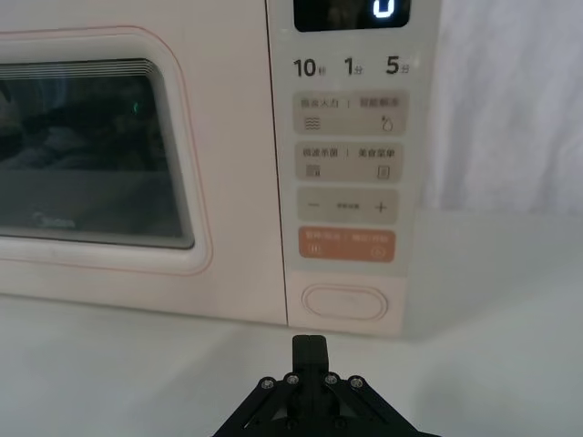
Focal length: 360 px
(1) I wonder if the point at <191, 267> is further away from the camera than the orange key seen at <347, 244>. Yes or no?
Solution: yes
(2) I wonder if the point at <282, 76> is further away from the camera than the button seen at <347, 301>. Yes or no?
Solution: no
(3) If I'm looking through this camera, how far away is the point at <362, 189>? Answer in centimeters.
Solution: The camera is 20.1cm from the point at <362, 189>.
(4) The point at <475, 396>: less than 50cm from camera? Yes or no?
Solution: yes
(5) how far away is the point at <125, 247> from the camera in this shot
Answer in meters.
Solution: Depth: 0.264m.
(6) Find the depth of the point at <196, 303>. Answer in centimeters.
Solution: The depth is 27.3cm.
